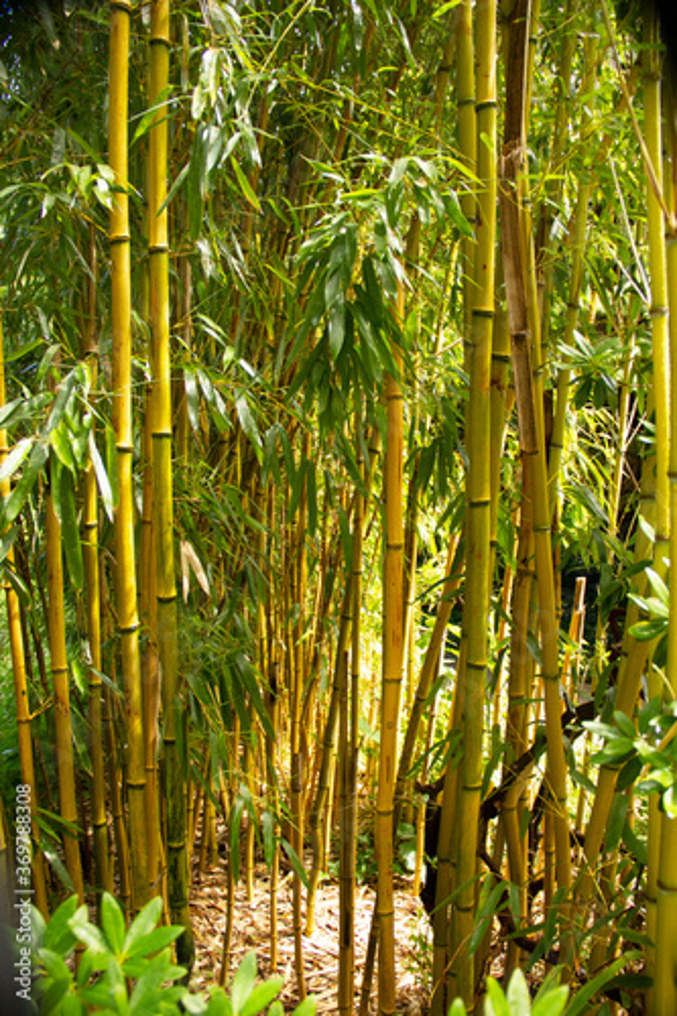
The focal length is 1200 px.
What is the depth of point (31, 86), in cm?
265.3
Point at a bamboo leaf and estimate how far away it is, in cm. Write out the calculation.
Pixel: (70, 529)
Edges: (62, 466), (78, 590)
Size in the image = sqrt((78 - 62)^2 + (590 - 466)^2) = 125 px
Real size ≈ 21.8 cm
Depth = focal length * real size / size in the image = 1200 * 21.8 / 125 = 209.3 cm
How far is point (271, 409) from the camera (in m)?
3.078
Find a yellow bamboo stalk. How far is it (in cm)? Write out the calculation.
Pixel: (659, 401)
Edges: (651, 11), (651, 962)
Size in the image = 962 - 11 = 951 px
Real size ≈ 158.8 cm
Depth = focal length * real size / size in the image = 1200 * 158.8 / 951 = 200.4 cm
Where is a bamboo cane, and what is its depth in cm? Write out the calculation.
Pixel: (96, 602)
Edges: (90, 224), (102, 889)
Size in the image = sqrt((102 - 90)^2 + (889 - 224)^2) = 665 px
Real size ≈ 154.4 cm
Depth = focal length * real size / size in the image = 1200 * 154.4 / 665 = 278.6 cm
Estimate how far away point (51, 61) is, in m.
2.582
